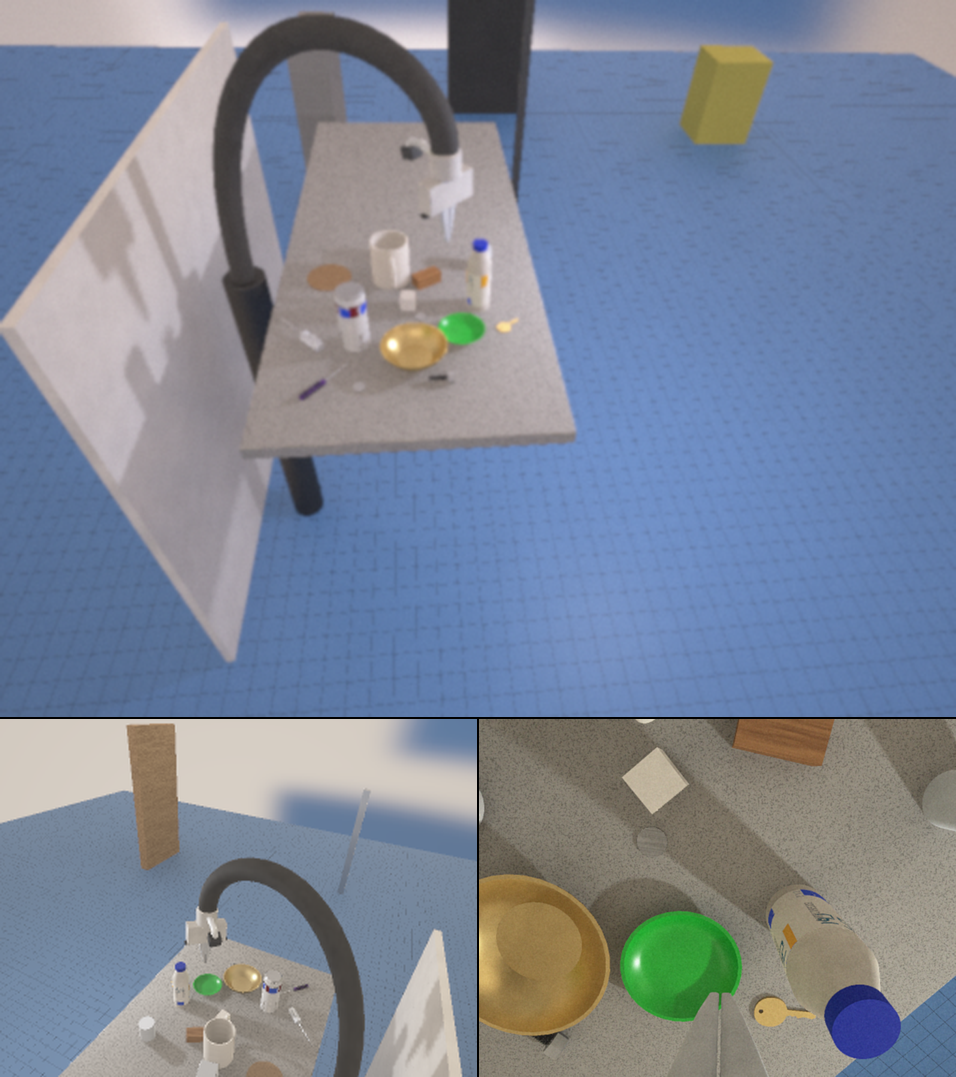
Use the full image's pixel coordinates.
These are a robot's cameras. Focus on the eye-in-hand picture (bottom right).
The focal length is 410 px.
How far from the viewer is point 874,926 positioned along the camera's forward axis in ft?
1.088

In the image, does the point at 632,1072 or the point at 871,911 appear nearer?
the point at 871,911

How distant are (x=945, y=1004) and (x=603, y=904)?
1347 mm

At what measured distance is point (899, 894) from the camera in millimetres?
324

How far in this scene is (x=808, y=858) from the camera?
1.033 ft

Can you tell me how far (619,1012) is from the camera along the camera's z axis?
351mm

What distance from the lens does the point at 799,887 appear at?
31.1 cm

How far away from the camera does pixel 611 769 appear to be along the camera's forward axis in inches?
11.57

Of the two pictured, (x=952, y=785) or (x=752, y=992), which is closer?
(x=952, y=785)

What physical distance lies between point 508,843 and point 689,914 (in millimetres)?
145

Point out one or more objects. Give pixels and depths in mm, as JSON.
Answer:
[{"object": "bolt", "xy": [553, 1043], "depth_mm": 338}, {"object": "coin", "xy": [651, 841], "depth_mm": 307}, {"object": "block", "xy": [655, 780], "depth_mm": 268}, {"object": "bowl", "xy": [679, 964], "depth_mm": 334}, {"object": "key", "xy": [775, 1011], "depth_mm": 350}, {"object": "bottle", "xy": [831, 972], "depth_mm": 201}]

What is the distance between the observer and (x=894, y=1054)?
1.384 metres

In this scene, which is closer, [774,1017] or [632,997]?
[632,997]

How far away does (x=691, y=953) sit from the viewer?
332mm

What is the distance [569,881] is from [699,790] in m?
0.121

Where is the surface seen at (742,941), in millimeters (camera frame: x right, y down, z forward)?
(20, 35, 334)

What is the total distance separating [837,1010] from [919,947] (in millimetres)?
194

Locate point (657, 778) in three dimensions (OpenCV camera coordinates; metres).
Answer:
(-0.039, -0.077, 0.267)
